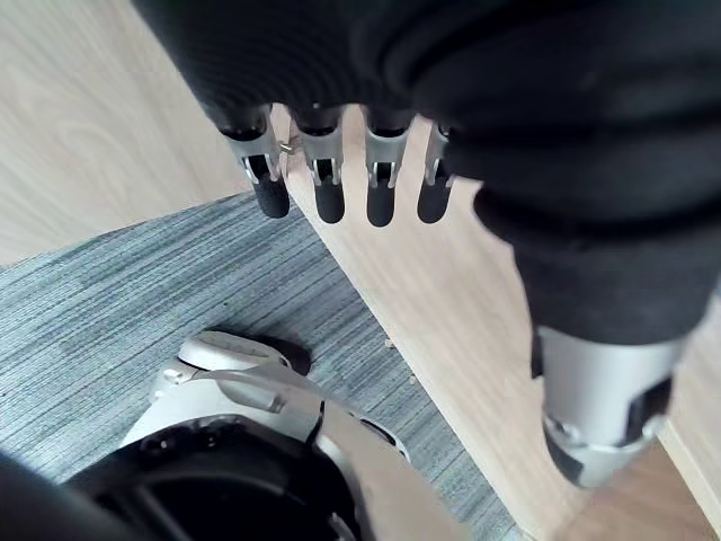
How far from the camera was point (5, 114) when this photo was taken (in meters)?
0.254

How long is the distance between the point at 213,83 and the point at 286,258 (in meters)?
0.568

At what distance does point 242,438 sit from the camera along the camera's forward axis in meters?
0.097

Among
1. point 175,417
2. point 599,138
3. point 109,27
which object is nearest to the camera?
point 599,138

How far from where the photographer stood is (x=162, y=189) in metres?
0.463

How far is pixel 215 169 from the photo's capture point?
46.7 centimetres

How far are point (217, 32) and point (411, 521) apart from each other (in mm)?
115

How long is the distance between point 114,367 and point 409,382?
1.623 ft

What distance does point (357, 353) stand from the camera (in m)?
0.641

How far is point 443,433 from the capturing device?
66.1cm

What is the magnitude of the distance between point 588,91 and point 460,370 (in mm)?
617

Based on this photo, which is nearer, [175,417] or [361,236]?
[175,417]

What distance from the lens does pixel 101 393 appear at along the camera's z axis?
531mm

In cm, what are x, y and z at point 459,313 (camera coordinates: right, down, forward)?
(16.2, 6.1, 62.8)

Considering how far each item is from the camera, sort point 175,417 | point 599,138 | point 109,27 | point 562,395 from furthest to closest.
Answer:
1. point 109,27
2. point 175,417
3. point 562,395
4. point 599,138

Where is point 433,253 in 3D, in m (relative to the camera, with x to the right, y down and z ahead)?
(0.115, -0.050, 0.630)

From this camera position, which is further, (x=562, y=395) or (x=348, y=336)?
(x=348, y=336)

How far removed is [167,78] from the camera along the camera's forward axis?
0.291 metres

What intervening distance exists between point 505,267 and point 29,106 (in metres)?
0.669

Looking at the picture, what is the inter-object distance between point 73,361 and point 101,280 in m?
0.129

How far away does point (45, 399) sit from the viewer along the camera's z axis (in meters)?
0.511

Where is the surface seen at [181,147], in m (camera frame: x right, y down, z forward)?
(-0.214, -0.151, 0.390)

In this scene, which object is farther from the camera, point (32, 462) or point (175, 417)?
point (32, 462)
